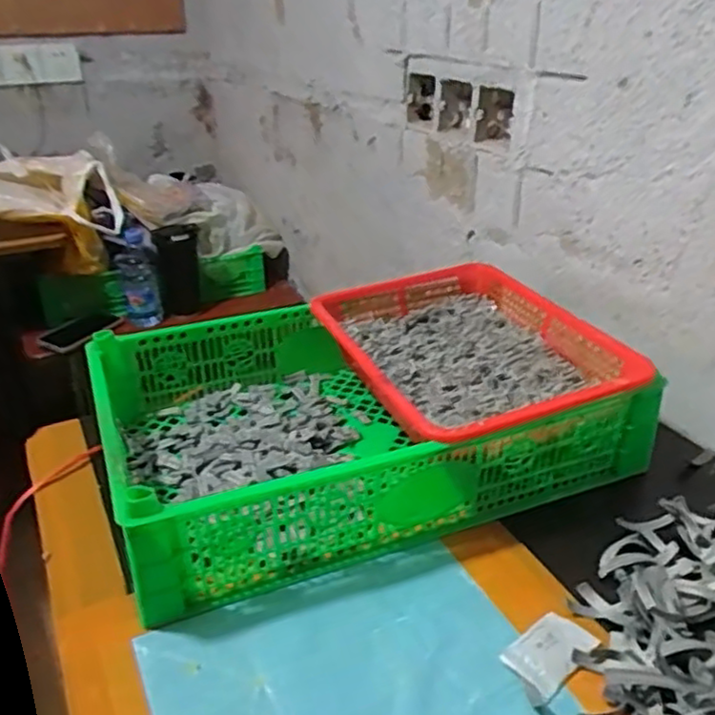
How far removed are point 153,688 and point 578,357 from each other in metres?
0.467

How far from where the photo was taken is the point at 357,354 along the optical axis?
2.054 ft

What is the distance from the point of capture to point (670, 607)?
1.644 ft

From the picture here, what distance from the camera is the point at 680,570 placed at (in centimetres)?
54.0

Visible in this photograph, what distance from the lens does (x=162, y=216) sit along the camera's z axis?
4.592ft

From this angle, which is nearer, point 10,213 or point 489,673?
point 489,673

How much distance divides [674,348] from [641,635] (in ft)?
1.075

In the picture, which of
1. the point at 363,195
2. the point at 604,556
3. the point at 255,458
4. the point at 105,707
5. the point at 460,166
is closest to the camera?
the point at 105,707

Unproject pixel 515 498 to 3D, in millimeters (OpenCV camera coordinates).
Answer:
(139, 124, 615)

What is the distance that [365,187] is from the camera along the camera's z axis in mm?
1226

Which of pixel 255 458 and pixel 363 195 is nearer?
pixel 255 458

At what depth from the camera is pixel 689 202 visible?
0.653 m

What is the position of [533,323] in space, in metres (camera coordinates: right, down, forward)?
(0.187, -0.036, 0.743)

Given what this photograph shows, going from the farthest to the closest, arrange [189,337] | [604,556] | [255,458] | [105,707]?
[189,337] → [255,458] → [604,556] → [105,707]

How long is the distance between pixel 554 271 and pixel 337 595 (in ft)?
1.586

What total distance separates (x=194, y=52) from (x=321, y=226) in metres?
0.652

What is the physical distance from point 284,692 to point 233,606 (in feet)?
0.265

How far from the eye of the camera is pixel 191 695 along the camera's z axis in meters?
0.450

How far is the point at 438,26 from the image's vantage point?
918 millimetres

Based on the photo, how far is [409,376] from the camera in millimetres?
719

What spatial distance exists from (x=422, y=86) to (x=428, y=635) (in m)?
0.804

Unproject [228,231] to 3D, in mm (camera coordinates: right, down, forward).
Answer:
(-283, -276, 1529)
